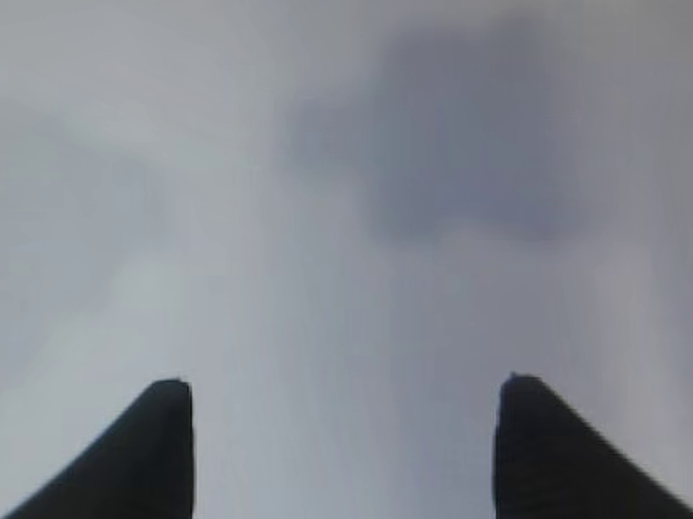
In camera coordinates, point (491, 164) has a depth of 25.3cm.
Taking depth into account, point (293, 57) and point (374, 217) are 5.5cm apart.
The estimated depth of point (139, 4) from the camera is 24.3cm.
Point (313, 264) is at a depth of 24.9cm.
